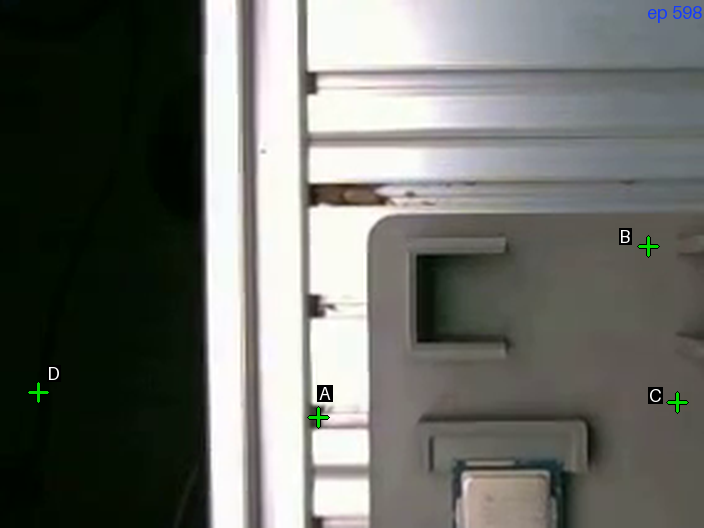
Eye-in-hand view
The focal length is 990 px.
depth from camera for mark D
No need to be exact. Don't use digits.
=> one hundred twenty-five centimetres
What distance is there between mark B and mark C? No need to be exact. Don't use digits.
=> six centimetres
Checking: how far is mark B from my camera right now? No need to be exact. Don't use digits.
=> thirty-four centimetres
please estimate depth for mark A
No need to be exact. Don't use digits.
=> thirty-six centimetres
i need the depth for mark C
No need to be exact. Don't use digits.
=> thirty-three centimetres
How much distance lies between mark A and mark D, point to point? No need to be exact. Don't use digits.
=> ninety-seven centimetres
